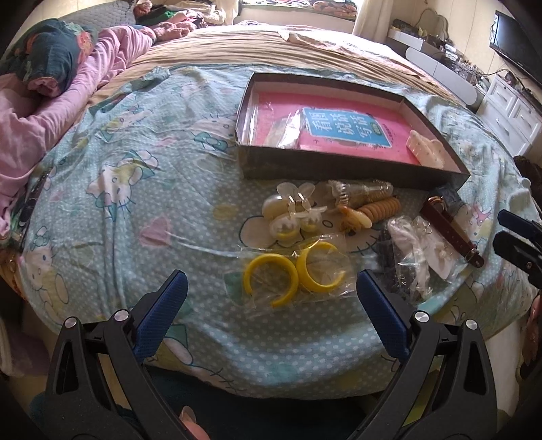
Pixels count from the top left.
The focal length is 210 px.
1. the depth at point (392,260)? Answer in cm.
14.1 cm.
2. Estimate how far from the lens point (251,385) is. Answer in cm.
11.2 cm.
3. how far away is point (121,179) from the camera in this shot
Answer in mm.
193 mm.
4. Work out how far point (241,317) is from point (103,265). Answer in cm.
13.6 cm.
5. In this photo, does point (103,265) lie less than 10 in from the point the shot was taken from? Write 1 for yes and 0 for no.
1
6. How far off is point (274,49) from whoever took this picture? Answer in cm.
54.2 cm.
